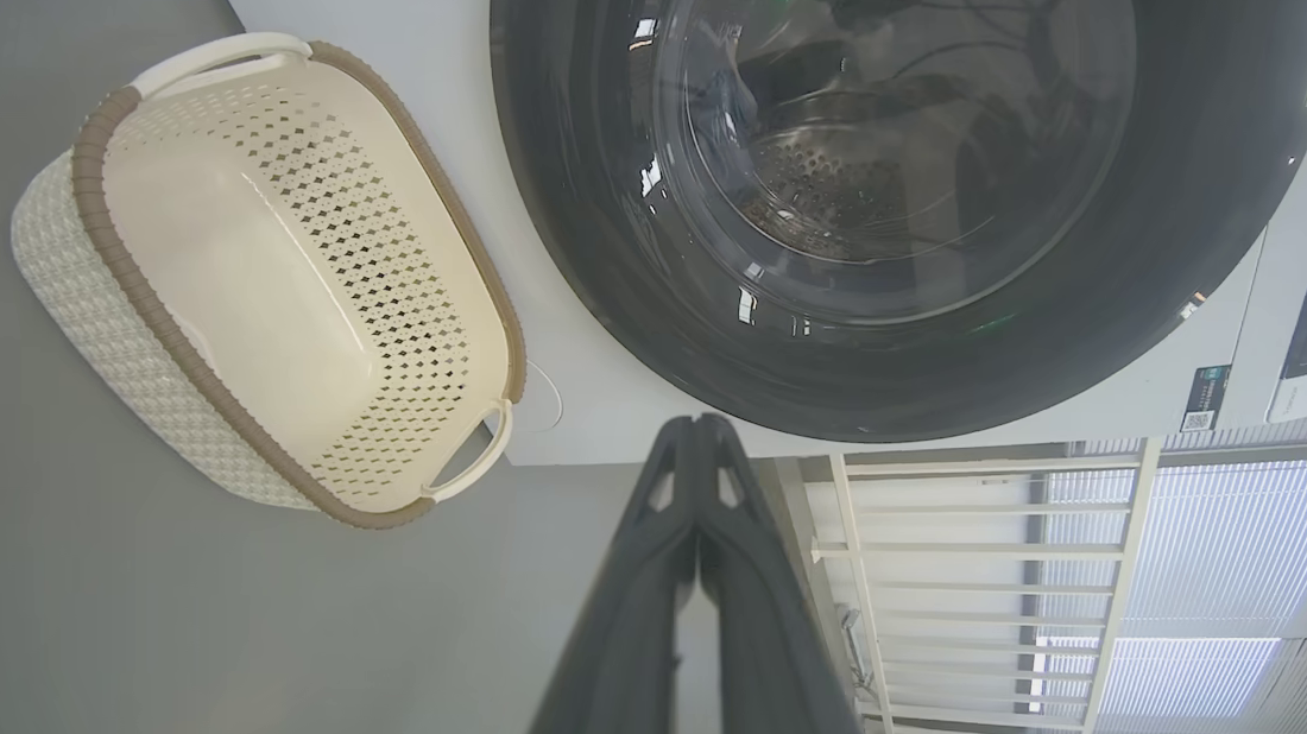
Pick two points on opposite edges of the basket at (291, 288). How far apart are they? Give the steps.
True size ≈ 22.5 cm
Opposite edges: (132, 408), (444, 174)
Size in pixels = √((444 - 132)² + (408 - 174)²) = 390 px
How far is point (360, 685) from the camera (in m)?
0.436
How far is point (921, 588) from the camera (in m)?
1.781
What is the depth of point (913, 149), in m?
0.368
